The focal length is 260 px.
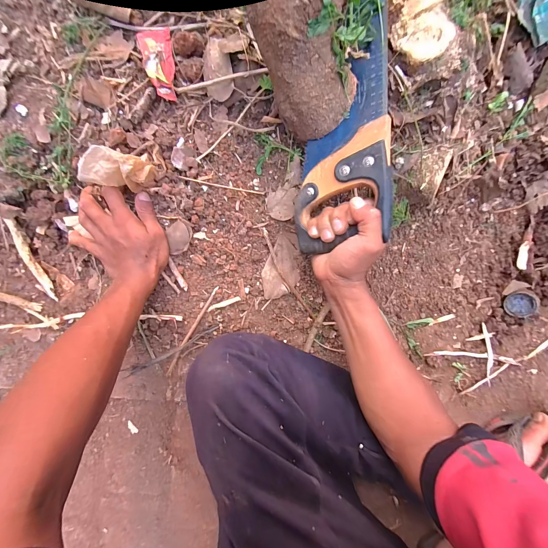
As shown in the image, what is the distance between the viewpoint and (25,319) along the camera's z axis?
38.7 cm

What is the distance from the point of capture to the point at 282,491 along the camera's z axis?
29.5cm

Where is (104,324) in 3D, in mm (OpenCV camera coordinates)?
(-172, 51, 268)

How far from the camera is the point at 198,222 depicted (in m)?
0.371

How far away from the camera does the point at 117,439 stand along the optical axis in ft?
1.363

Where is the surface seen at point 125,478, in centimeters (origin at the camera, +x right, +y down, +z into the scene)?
(-23.6, 32.5, 42.0)

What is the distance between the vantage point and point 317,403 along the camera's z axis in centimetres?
32.4

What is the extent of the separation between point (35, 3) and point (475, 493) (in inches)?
28.94

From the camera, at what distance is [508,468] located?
232 millimetres

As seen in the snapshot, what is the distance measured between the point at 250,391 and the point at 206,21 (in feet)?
1.485

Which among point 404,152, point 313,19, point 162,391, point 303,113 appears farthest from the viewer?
point 162,391

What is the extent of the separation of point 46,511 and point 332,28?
42.5 cm

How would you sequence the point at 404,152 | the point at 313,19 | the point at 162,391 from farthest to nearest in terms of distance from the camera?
the point at 162,391, the point at 404,152, the point at 313,19

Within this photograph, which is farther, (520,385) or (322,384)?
(520,385)

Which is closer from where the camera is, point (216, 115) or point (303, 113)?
point (303, 113)

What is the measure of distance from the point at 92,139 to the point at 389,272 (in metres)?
0.448

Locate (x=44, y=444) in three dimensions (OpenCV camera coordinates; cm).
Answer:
(-15.3, 11.4, 17.7)

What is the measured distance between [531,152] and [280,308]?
40.5 centimetres

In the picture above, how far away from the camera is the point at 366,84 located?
284 millimetres

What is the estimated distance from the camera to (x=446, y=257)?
0.386 metres

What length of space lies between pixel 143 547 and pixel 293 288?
1.593ft

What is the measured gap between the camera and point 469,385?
1.344 feet

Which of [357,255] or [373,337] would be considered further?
[373,337]
